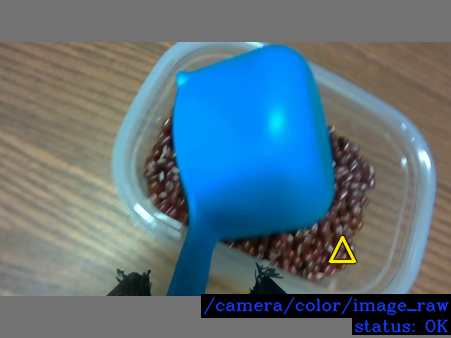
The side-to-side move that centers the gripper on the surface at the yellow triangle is 8.2 cm to the right.
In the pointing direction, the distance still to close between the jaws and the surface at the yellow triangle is 5.8 cm.
